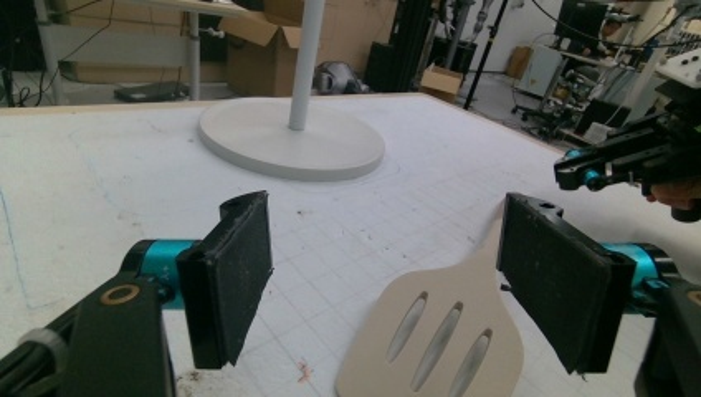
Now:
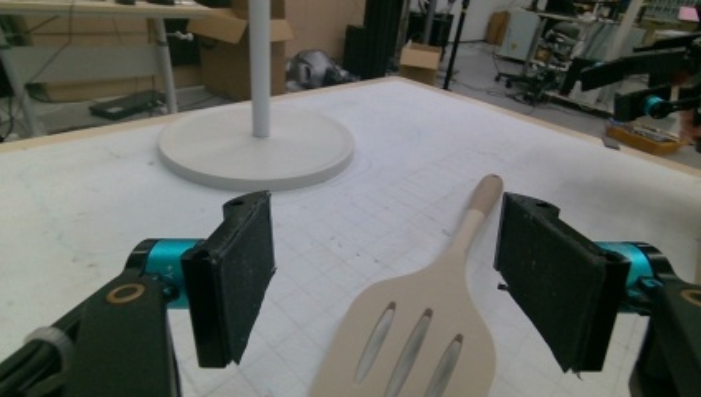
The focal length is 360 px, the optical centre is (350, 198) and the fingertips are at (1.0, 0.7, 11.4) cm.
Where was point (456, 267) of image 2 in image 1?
[484, 269]
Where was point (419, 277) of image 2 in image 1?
[448, 273]
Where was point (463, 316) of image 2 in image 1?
[492, 313]
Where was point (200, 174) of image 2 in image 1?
[239, 155]
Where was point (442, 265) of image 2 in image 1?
[469, 266]
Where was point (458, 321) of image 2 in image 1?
[487, 317]
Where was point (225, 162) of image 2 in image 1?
[262, 148]
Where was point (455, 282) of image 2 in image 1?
[483, 282]
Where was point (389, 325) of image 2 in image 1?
[420, 313]
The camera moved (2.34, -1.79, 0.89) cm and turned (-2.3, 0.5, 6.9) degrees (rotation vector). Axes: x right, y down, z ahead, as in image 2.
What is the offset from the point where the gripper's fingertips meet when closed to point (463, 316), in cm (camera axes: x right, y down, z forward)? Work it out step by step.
In image 1: (492, 313)
Lens distortion: small
Corrected for the turn = (492, 313) rotated by (2.3, -0.5, -6.9) degrees = (499, 280)
Disparity in x = 499 - 463 = 36 px
Pixels from centre = 499 - 350 = 149 px
Depth = (focal length · move right - pixels from centre · move ahead) / disparity = (360 · 2.34 - 149 · 0.89) / 36 = (842.4 - 132.61) / 36 = 709.79 / 36 = 19.7 cm
Right of the camera = (x - centre x) · depth / focal length = (463 - 350) · 19.7 / 360 = 6.2 cm
Down from the camera = (y - centre y) · depth / focal length = (316 - 198) · 19.7 / 360 = 6.5 cm
From the fingertips = (right, down, depth) - fingertips = (6.2, 6.5, 19.7) - (1.0, 0.7, 11.4) = (5.2, 5.8, 8.3) cm
Would closing now pinch that exact spot? no
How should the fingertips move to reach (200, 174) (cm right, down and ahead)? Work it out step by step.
In image 1: (239, 155)
Lens distortion: small
Corrected for the turn = (239, 155) rotated by (2.3, -0.5, -6.9) degrees = (230, 154)
Disparity in x = 230 - 200 = 30 px
Pixels from centre = 230 - 350 = -120 px
Depth = (focal length · move right - pixels from centre · move ahead) / disparity = (360 · 2.34 - (-120) · 0.89) / 30 = (842.4 - (-106.8)) / 30 = 949.2 / 30 = 31.6 cm
Right of the camera = (x - centre x) · depth / focal length = (200 - 350) · 31.6 / 360 = -13.2 cm
Down from the camera = (y - centre y) · depth / focal length = (174 - 198) · 31.6 / 360 = -2.1 cm
From the fingertips = (right, down, depth) - fingertips = (-13.2, -2.1, 31.6) - (1.0, 0.7, 11.4) = (-14.2, -2.8, 20.2) cm
Would closing now pinch that exact spot? no
